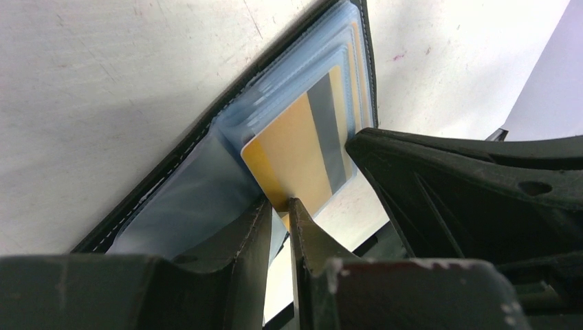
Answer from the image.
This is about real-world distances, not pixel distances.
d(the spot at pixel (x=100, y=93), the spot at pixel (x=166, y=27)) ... 2.7 cm
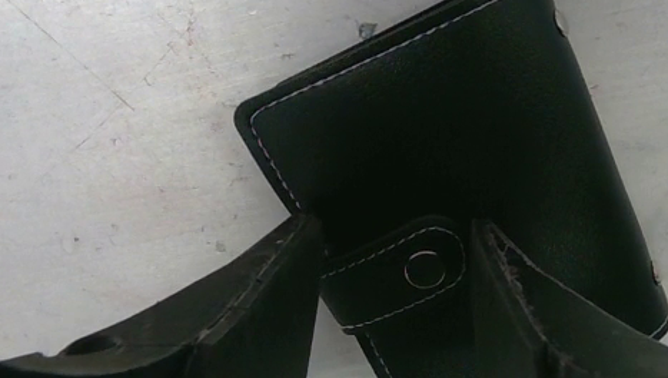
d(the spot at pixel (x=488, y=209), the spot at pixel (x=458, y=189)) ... 0.9 cm
